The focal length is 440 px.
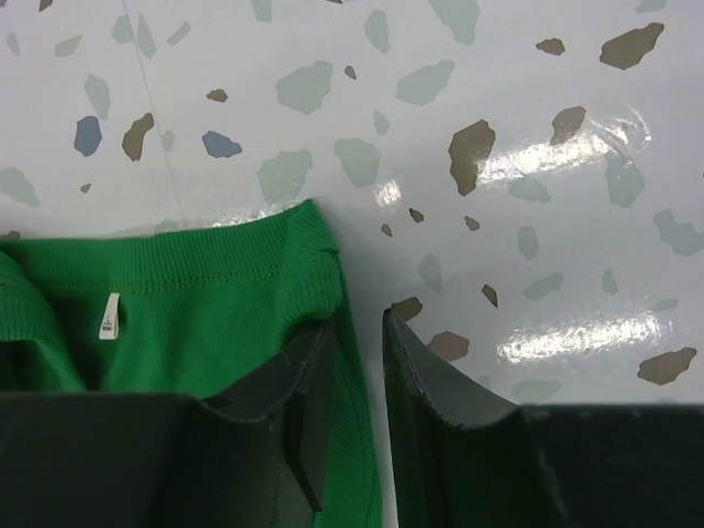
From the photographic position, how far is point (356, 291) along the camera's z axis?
16.3 cm

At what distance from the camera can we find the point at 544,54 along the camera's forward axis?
141 millimetres

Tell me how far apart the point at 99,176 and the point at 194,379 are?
9.0 centimetres

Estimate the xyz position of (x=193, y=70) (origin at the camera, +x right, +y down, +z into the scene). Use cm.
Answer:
(-5.9, -7.2, 16.2)

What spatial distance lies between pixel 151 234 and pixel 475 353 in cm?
13.4

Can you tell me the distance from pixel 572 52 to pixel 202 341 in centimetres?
16.9

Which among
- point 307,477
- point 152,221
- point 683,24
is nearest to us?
point 307,477

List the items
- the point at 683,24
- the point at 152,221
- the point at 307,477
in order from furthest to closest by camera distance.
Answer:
the point at 152,221 > the point at 683,24 > the point at 307,477

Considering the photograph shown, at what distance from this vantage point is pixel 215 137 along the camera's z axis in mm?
164

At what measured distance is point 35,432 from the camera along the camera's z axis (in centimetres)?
3.2

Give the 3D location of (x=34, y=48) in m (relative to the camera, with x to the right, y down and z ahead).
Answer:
(-0.124, -0.084, 0.172)

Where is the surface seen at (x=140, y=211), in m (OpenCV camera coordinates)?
(-0.084, -0.021, 0.174)

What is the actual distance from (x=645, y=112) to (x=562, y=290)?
0.063 meters

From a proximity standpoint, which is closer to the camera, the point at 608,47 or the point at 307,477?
the point at 307,477

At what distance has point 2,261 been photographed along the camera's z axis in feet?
0.562

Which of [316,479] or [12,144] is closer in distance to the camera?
[316,479]

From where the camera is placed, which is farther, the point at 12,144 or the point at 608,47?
the point at 12,144

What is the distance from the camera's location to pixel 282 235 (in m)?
0.163

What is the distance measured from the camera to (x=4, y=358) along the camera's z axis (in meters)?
0.182

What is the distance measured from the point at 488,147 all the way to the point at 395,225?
1.62 inches

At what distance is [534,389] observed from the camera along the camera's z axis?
0.157 metres

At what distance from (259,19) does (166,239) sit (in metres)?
0.088

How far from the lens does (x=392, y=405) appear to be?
0.120 meters
